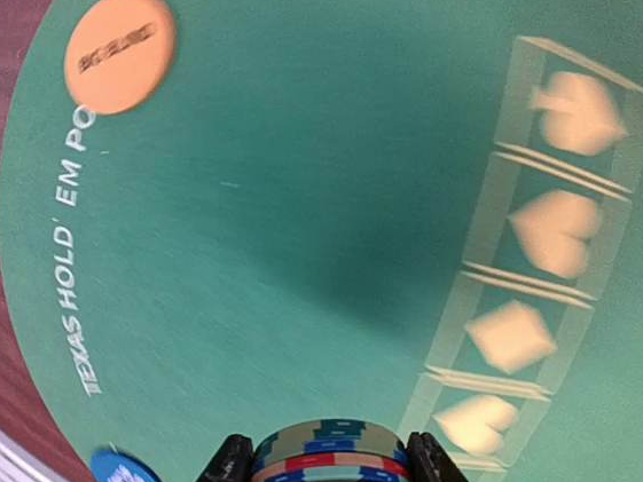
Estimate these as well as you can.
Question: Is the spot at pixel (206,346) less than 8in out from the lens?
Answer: Yes

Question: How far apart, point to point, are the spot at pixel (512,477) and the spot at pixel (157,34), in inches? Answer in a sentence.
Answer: It's about 10.1in.

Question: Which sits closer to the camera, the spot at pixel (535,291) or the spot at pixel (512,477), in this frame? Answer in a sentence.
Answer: The spot at pixel (535,291) is in front.

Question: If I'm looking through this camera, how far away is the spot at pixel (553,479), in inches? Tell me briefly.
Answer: Roughly 6.2in.

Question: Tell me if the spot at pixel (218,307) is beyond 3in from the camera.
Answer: Yes

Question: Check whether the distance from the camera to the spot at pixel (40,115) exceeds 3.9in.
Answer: Yes

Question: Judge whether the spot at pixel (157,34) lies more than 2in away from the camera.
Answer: Yes

